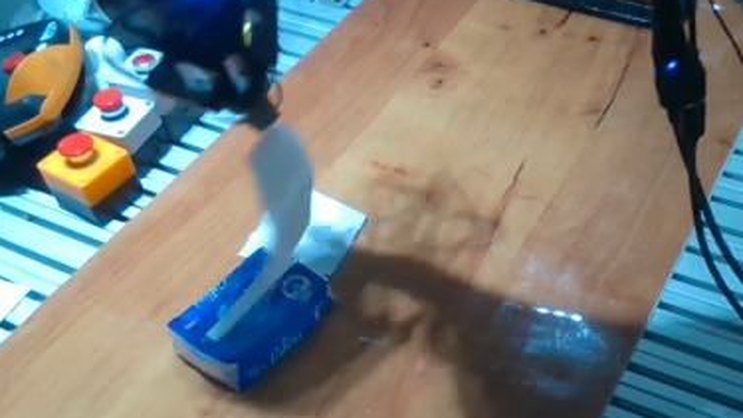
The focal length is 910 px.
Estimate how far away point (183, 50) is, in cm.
73.6
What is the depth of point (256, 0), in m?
0.771
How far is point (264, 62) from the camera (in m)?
0.790
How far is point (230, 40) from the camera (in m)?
0.754
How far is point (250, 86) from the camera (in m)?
0.800
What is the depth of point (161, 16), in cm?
70.3
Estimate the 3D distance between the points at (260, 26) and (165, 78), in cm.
9.5
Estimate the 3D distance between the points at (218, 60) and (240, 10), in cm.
4.5
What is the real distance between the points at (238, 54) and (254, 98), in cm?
5.6
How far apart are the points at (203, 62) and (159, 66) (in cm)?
3.4
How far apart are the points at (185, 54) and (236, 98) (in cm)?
6.0
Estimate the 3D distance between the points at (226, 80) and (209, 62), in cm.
2.4
